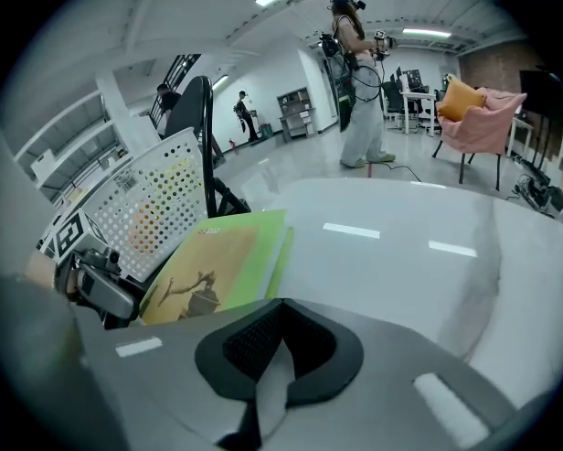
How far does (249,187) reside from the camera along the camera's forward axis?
1.74 m

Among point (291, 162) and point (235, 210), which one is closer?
point (235, 210)

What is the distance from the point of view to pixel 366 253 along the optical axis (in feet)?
0.39

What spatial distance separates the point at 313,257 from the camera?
0.14 meters

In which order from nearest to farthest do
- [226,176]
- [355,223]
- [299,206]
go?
[355,223]
[299,206]
[226,176]

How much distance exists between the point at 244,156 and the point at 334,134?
207.3 centimetres

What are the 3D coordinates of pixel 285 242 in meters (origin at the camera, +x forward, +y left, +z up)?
(0.166, -0.005, -0.021)

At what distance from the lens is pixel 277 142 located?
11.149ft

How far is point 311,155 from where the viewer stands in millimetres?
1954

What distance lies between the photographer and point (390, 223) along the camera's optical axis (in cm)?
13.2

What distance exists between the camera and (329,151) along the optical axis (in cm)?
184.2

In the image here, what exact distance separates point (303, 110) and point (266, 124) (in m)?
1.28

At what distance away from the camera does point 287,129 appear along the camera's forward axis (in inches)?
136.33

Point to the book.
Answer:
[220, 267]

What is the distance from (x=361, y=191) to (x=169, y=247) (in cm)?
41.0

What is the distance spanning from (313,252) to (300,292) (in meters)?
0.04

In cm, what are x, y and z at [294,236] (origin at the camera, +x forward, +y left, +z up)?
(16.9, -1.6, -1.4)

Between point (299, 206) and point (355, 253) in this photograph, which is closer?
point (355, 253)
